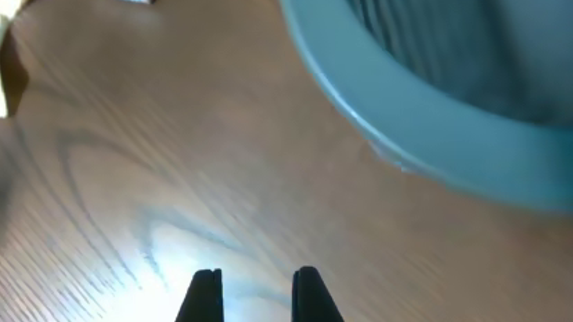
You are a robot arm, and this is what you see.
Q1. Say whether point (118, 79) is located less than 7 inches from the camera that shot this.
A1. no

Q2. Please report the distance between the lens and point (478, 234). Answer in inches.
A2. Around 14.3 inches.

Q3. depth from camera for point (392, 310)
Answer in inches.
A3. About 14.2 inches.

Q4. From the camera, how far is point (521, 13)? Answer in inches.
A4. About 14.0 inches.

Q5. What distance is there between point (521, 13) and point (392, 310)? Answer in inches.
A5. Close to 10.0 inches.

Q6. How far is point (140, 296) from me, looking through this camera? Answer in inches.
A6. Approximately 15.0 inches.

